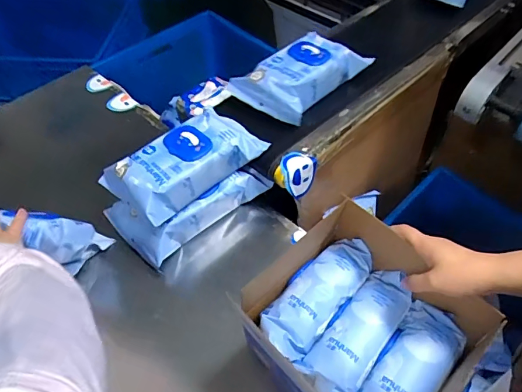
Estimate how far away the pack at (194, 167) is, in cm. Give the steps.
Edge pixels: (99, 182), (269, 143)
Real span ≈ 29.7 cm
Span in pixels = √((269 - 99)² + (182 - 143)²) = 174 px
Focal length ≈ 420 px
Depth = focal length × real span / span in pixels = 420 × 29.7 / 174 = 71.7 cm
